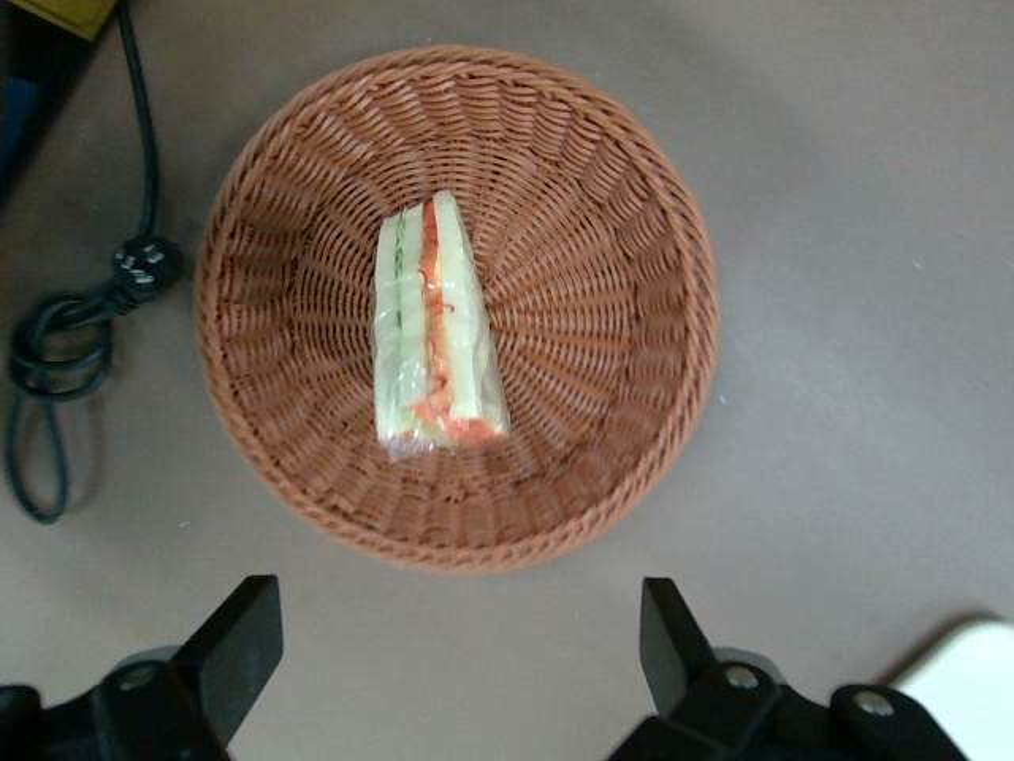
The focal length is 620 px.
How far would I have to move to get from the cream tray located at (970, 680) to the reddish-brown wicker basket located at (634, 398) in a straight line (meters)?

0.314 meters

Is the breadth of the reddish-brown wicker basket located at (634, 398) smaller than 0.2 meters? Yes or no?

no

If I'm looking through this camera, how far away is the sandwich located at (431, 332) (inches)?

11.5 inches

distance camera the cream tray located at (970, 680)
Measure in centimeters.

42.0 centimeters

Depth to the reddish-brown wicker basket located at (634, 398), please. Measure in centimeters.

37.0 centimeters

